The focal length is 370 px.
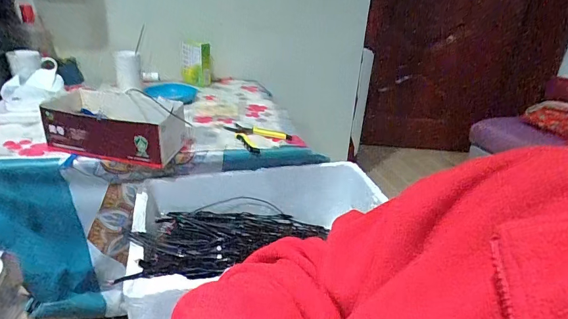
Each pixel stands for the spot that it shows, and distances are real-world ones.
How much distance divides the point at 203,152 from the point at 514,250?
0.685 meters

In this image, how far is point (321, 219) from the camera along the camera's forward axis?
937 millimetres

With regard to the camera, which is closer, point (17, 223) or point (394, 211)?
point (394, 211)

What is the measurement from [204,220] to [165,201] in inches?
5.39

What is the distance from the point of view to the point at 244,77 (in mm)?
1181

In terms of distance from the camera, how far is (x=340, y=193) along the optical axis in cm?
92.8

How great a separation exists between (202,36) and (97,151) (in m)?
0.445

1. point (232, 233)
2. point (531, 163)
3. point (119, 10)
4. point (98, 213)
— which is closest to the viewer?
point (531, 163)

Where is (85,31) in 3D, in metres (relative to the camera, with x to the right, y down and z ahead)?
(-0.598, -0.386, 1.122)

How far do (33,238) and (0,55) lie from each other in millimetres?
491

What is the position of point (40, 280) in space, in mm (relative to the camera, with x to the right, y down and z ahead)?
(-535, 267, 820)

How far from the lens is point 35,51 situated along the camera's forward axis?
983mm

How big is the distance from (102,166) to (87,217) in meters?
0.151

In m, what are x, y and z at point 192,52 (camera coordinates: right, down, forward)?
(-0.273, -0.320, 1.113)

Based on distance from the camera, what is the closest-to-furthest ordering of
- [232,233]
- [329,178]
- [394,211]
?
[394,211], [232,233], [329,178]

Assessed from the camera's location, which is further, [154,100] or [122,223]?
[122,223]

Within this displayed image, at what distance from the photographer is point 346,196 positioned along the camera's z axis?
0.929 metres

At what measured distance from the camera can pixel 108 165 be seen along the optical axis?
2.425 feet

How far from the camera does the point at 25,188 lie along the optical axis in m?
0.726

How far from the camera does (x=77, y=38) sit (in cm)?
111.4

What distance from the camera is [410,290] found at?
0.232 metres

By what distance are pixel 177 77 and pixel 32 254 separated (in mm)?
687

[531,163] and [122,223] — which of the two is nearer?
[531,163]
